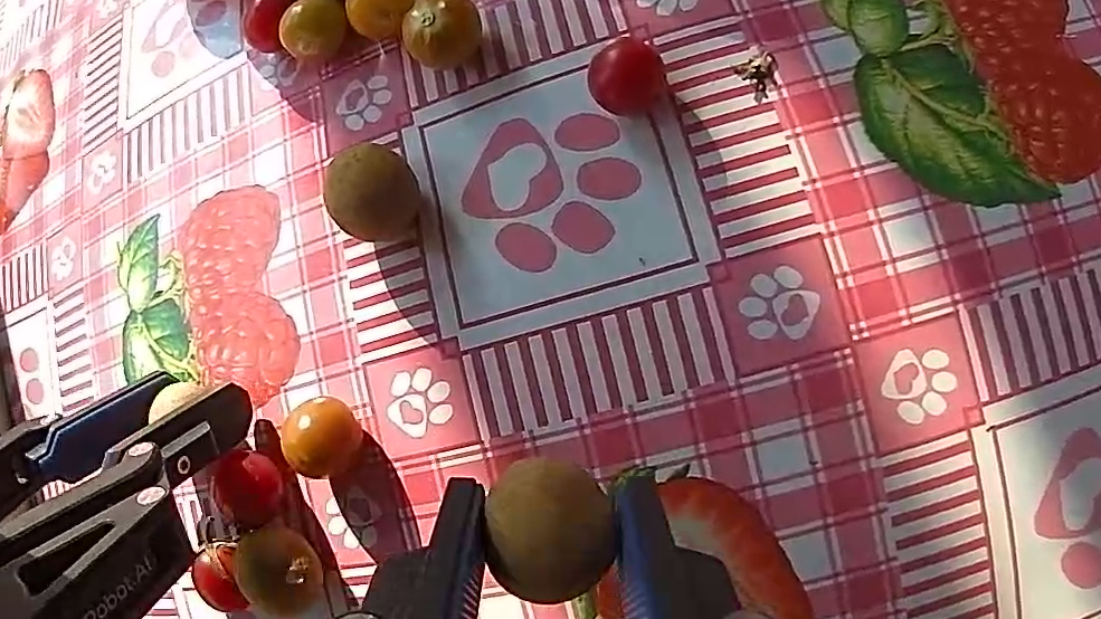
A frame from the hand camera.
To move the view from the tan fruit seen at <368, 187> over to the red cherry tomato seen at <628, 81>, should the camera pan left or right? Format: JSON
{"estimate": "right"}
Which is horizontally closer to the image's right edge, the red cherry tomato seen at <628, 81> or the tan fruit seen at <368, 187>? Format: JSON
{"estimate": "the red cherry tomato"}
